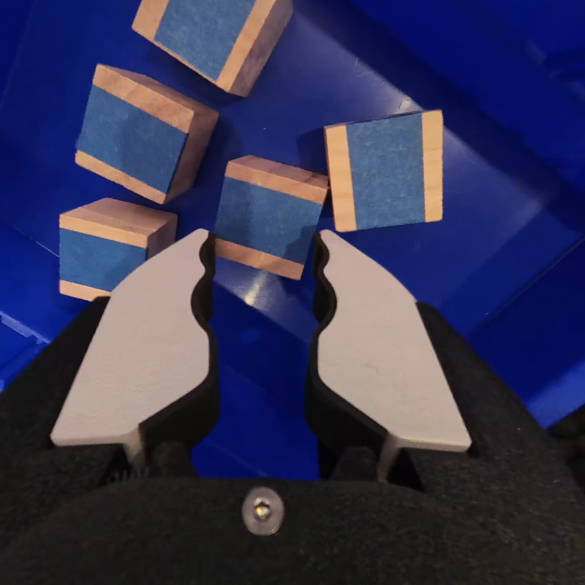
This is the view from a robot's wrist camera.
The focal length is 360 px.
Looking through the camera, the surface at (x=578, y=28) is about 3 in away.
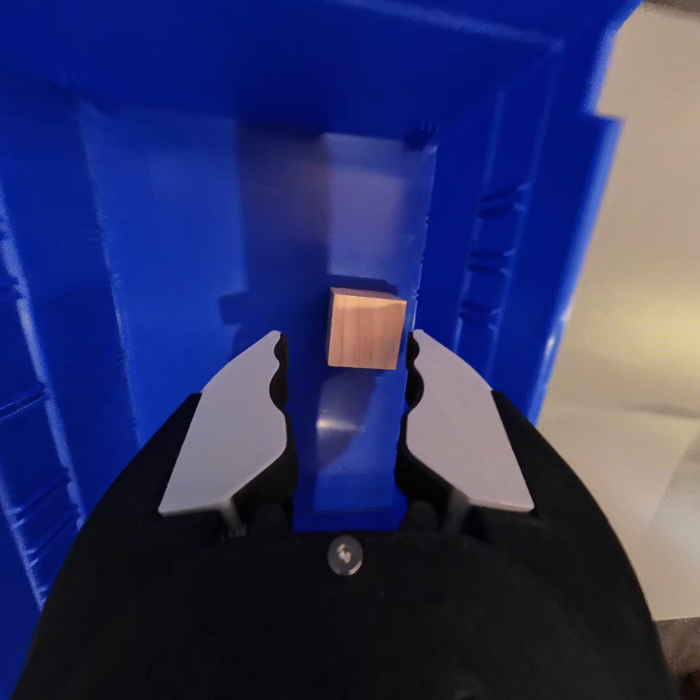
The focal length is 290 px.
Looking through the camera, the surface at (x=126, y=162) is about 6 in away.
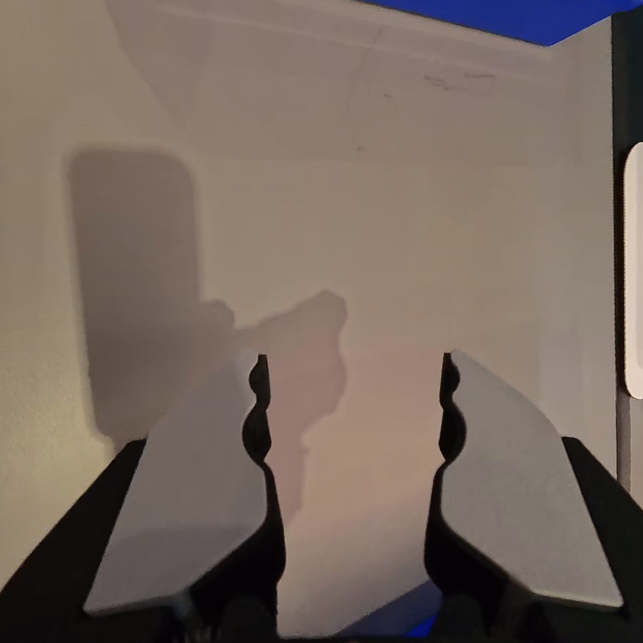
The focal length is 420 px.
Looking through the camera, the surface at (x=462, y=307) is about 11 in away.
